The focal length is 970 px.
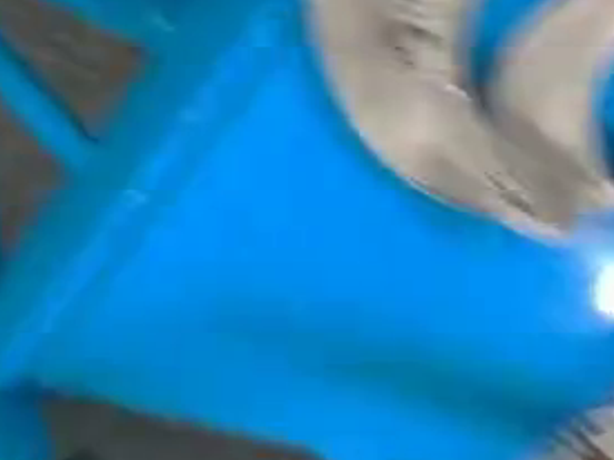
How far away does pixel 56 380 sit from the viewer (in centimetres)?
46.5

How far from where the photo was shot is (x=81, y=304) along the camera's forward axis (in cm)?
43.6

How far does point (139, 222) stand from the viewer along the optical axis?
1.369 feet

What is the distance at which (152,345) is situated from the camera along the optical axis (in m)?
0.47

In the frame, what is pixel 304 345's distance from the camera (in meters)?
0.52

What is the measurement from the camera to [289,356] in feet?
1.71

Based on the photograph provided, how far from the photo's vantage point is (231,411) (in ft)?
1.77

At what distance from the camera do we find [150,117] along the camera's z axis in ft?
1.33

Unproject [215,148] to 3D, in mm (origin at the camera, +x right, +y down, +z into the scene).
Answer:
(-39, -34, 407)

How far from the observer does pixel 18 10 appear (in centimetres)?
123.4
